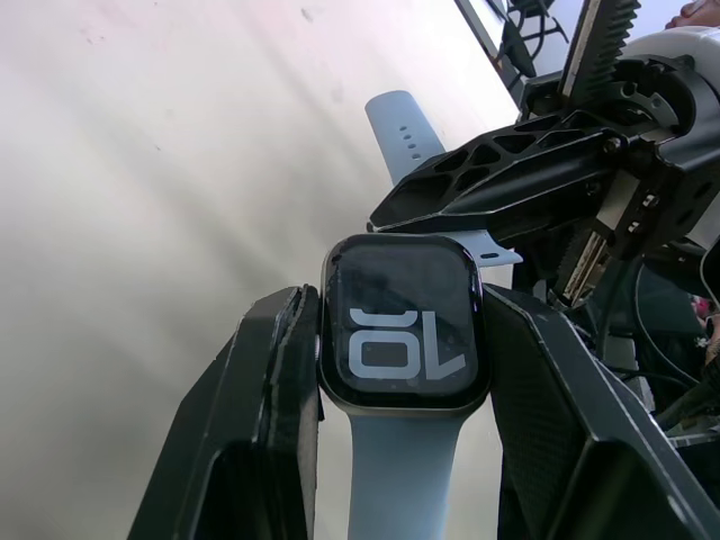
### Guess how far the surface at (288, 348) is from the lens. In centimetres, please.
7.5 cm

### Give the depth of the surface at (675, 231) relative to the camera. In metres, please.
0.126 m

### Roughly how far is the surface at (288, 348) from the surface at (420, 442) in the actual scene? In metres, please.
0.034 m

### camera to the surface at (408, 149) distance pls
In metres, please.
0.145 m

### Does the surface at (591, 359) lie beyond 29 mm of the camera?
yes

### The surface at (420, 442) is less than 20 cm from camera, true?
yes

